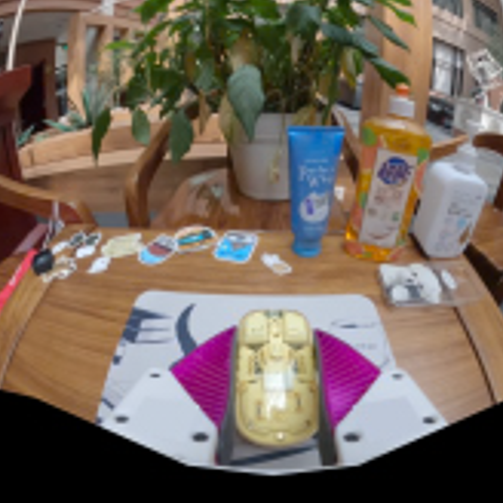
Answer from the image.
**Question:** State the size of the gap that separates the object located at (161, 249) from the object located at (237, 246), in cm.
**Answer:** 5.6

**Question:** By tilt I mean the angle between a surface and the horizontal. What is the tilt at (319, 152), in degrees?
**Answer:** 84

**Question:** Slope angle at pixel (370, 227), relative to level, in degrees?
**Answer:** 88

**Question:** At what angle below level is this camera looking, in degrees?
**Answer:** 39

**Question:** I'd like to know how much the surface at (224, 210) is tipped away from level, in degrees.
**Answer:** 4

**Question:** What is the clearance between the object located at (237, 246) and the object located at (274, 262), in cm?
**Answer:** 1.7

